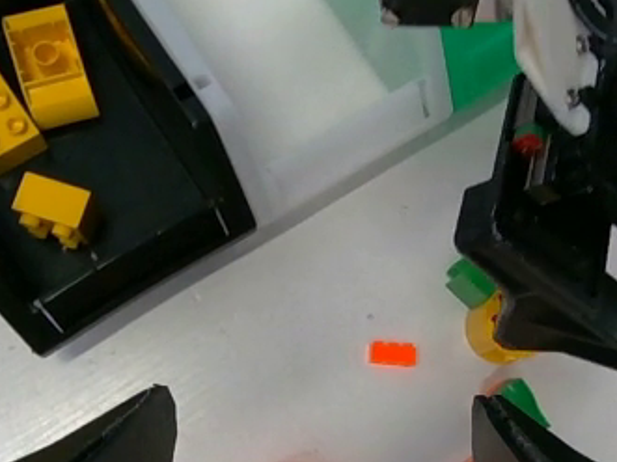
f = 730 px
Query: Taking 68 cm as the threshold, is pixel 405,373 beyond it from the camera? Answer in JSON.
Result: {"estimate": false}
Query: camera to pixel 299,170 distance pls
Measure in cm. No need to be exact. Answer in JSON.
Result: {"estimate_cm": 36}
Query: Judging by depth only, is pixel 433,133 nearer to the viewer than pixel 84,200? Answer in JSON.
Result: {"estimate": false}
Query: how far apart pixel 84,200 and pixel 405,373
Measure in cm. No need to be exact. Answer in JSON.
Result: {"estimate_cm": 18}
